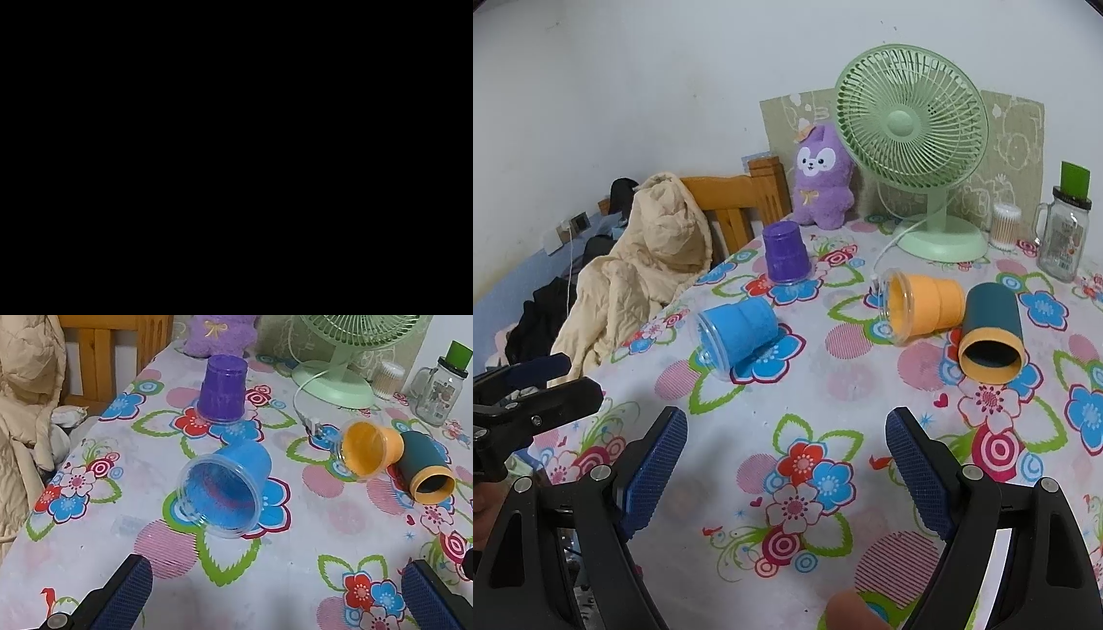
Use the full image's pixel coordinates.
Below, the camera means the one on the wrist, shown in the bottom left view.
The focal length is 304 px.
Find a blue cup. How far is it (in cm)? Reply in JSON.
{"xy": [227, 489], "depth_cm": 29.2}
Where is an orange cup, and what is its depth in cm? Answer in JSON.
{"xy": [370, 450], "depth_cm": 37.7}
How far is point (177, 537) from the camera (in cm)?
25.8
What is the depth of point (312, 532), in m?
0.30
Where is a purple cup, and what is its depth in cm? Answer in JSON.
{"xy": [222, 388], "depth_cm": 37.0}
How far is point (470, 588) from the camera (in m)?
0.28
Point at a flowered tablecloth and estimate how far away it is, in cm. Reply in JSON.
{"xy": [272, 619], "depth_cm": 22.0}
